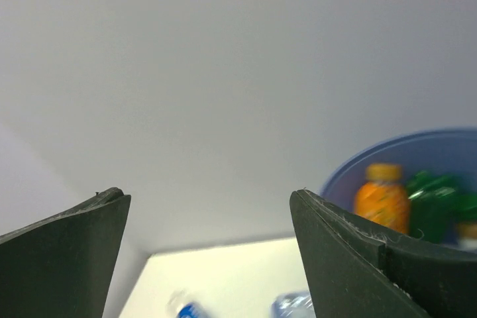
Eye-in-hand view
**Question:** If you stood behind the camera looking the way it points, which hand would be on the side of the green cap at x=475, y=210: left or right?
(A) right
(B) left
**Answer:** (A)

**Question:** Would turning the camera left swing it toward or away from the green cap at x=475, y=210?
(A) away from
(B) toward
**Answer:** (A)

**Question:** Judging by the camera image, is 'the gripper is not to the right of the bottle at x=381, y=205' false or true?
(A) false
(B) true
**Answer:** (B)

